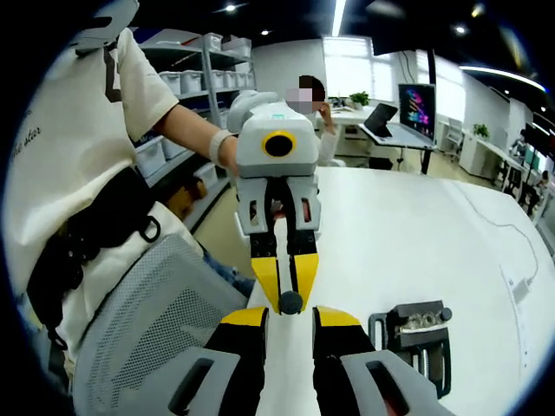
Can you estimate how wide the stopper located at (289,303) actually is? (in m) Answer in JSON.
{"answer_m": 0.016}
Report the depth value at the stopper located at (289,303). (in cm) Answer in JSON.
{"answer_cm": 12.4}
